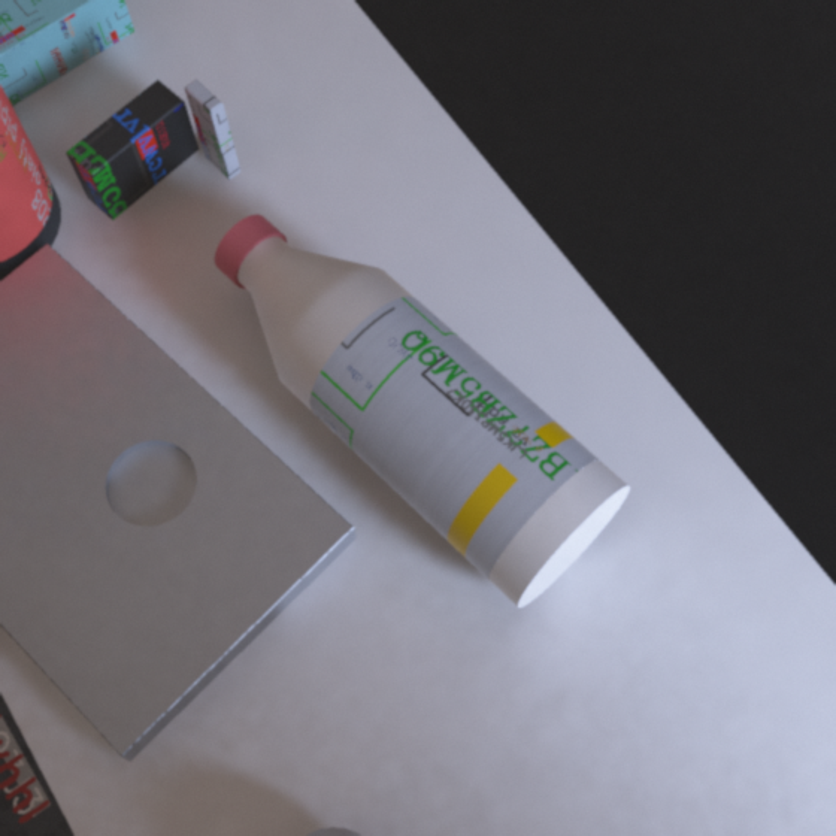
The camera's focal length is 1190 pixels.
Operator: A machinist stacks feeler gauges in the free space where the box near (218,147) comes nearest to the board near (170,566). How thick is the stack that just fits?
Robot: roughly 8.4 cm
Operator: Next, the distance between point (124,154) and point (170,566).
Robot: roughly 18.8 cm
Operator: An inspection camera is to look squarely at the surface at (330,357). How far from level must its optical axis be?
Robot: roughly 56°
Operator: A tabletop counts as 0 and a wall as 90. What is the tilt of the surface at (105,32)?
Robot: roughly 90°
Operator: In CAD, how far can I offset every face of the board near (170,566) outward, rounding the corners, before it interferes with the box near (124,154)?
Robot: roughly 3.1 cm
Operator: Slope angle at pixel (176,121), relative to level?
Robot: roughly 90°
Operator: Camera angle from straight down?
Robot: roughly 23°
